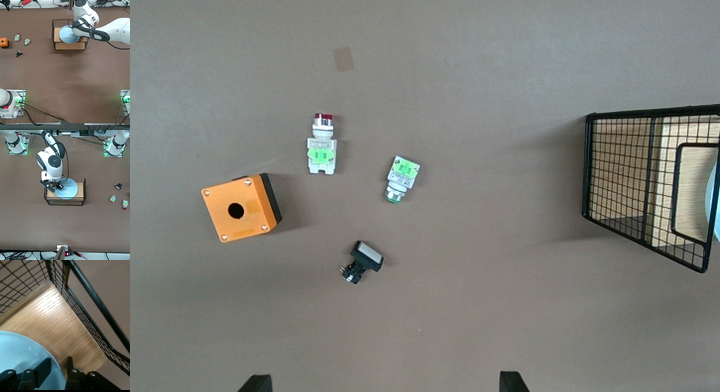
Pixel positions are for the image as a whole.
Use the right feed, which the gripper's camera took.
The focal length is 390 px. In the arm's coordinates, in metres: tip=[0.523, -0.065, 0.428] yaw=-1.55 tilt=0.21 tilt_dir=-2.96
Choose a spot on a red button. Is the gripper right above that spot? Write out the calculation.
Red button: pixel (321, 144)
Where the gripper would land: (395, 197)
Offset right in the picture ≈ -0.100 m
Offset up in the picture ≈ 0.079 m
Picture right, in the arm's axes = (cos(yaw), sin(yaw)) = (cos(-1.55), sin(-1.55)) = (0.021, -1.000)
Picture up, in the arm's axes = (-sin(yaw), cos(yaw)) = (1.000, 0.021)
Move = offset right · picture right + offset up · picture up = -0.100 · (0.021, -1.000) + 0.079 · (1.000, 0.021) = (0.077, 0.102) m
New position = tip + move = (0.523, -0.065) + (0.077, 0.102) = (0.600, 0.037) m
Distance to move = √(0.077² + 0.102²) = 0.128 m
Lined up (within 0.02 m)? 0.128 ≥ 0.02, so no
